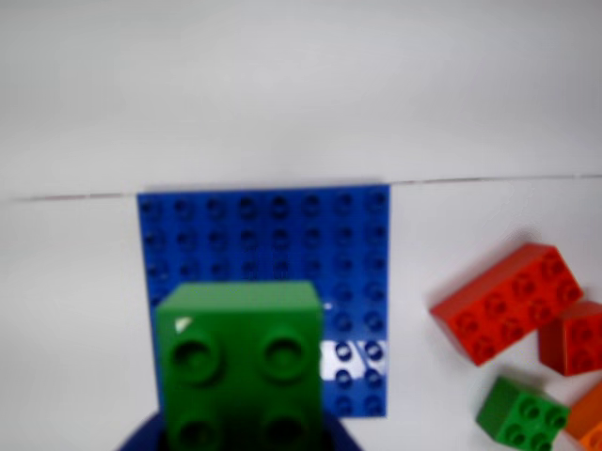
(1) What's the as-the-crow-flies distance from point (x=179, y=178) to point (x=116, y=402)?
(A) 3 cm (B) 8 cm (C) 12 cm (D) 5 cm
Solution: (C)
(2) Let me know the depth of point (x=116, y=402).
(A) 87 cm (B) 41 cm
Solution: (B)
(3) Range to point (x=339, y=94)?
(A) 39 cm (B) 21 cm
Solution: (A)
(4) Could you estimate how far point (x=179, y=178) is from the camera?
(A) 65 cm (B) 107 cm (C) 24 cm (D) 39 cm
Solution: (D)
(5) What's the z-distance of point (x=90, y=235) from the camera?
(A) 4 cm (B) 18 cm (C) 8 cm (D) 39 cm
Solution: (D)
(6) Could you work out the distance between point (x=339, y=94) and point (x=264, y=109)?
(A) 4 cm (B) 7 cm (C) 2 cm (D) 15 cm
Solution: (A)
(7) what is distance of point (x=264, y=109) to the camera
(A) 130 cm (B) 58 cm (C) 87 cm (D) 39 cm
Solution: (D)
